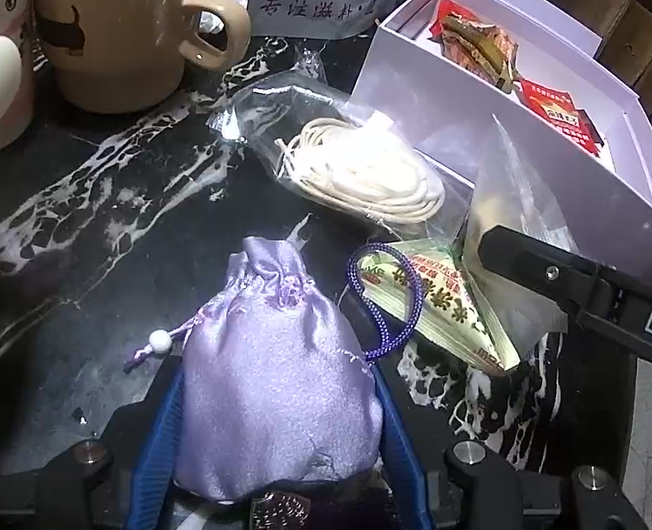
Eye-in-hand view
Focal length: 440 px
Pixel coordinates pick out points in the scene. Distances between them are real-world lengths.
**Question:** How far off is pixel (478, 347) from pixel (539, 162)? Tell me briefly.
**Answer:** About 4.5 in apart.

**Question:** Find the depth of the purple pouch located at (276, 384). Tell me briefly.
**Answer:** 3.8 in or so.

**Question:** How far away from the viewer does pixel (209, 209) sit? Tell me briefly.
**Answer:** Its depth is about 6.9 in.

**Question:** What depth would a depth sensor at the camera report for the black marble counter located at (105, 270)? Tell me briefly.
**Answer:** Its depth is about 5.8 in.

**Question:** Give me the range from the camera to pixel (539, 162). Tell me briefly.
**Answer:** About 8.0 in from the camera.

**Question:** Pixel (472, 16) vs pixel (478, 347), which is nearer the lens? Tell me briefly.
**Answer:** It looks like pixel (478, 347) is nearer.

